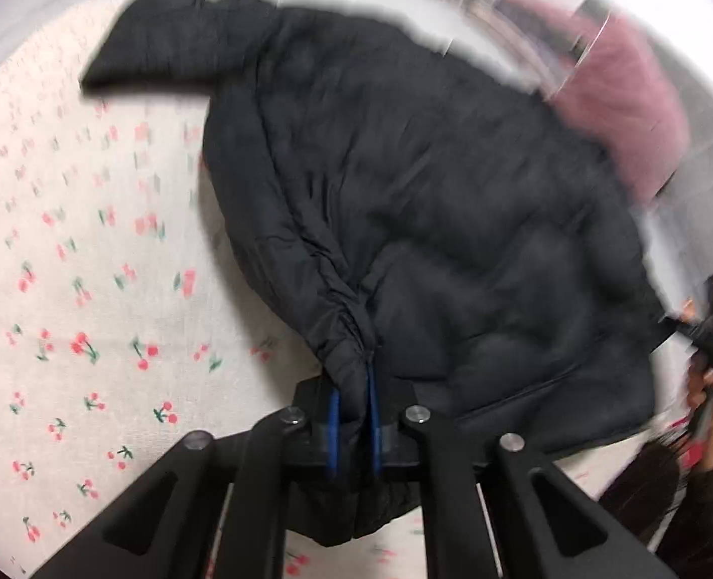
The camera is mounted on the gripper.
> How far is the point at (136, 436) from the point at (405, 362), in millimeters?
134 millimeters.
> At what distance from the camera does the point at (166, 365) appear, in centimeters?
12.5 centimeters.
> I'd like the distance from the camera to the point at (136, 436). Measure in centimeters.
10.6 centimeters.
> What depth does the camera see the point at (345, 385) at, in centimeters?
8.9 centimeters.
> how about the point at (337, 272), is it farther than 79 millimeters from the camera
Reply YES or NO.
YES.
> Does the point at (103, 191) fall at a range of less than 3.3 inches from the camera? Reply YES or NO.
NO.
